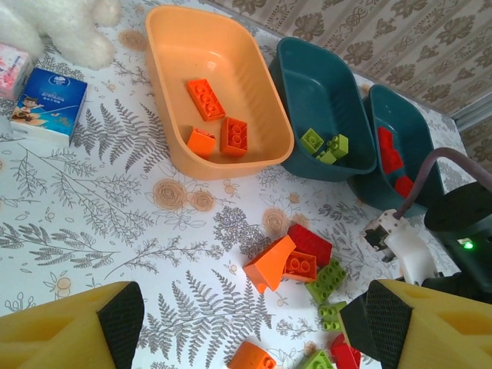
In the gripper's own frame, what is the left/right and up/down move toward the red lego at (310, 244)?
To line the gripper up with the red lego at (310, 244) in its own frame, it should move 7.9 centimetres to the right and 17.3 centimetres down.

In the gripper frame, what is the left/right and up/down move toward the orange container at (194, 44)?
Move 8.6 centimetres to the left and 6.7 centimetres up.

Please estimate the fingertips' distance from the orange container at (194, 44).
The orange container at (194, 44) is 44.5 centimetres away.

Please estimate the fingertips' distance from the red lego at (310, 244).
The red lego at (310, 244) is 31.9 centimetres away.

